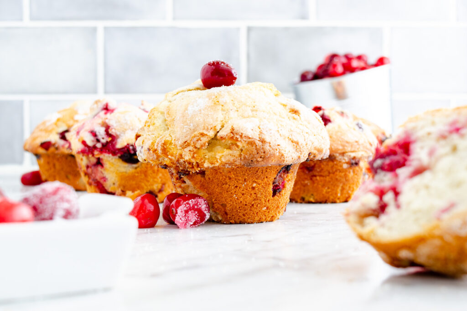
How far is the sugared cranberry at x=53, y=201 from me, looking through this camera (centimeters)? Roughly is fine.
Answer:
about 26 cm
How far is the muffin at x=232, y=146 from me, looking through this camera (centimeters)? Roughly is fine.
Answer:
about 33 cm
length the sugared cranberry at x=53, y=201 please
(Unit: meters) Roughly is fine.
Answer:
about 0.02 m
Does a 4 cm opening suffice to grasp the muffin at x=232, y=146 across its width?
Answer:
nope
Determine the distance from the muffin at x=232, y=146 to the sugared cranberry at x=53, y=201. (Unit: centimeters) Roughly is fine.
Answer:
about 10 cm
